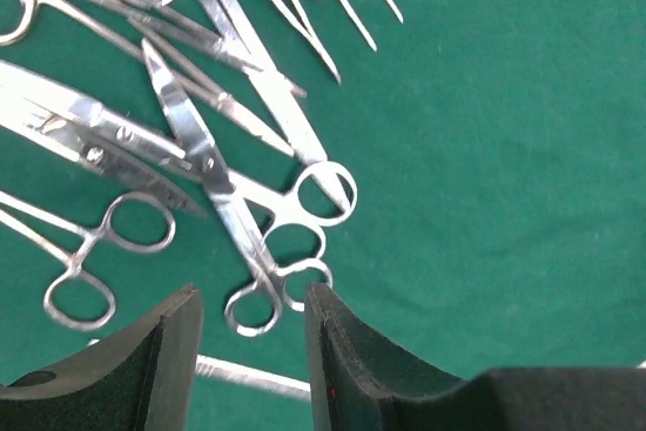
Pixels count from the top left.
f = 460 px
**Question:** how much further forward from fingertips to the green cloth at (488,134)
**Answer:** Measured along the approach axis, the fingertips are short of the green cloth at (488,134) by 91mm.

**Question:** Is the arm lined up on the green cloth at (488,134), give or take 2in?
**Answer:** No.

